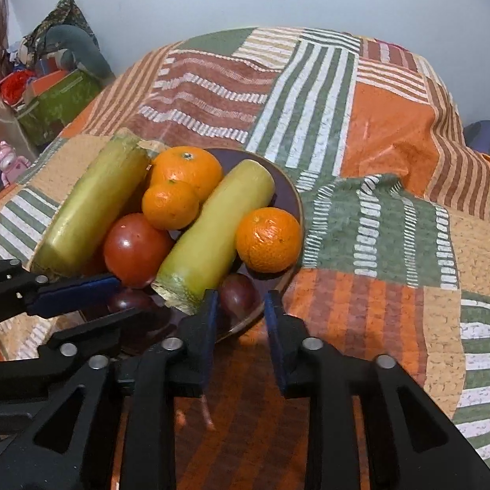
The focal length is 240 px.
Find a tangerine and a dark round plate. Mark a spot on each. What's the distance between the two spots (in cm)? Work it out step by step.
Tangerine: at (269, 238), depth: about 12.4 cm
Dark round plate: at (286, 197), depth: about 16.9 cm
Offset in the image plane: about 3.5 cm
Depth offset = 16.9 - 12.4 = 4.5 cm
Total distance = sqrt(offset in the image plane^2 + depth offset^2) = sqrt(3.5^2 + 4.5^2) = 5.7 cm
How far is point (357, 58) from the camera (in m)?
0.278
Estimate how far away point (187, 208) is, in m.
0.135
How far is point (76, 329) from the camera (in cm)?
8.2
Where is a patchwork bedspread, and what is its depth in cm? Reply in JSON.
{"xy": [408, 270], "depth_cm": 13.4}
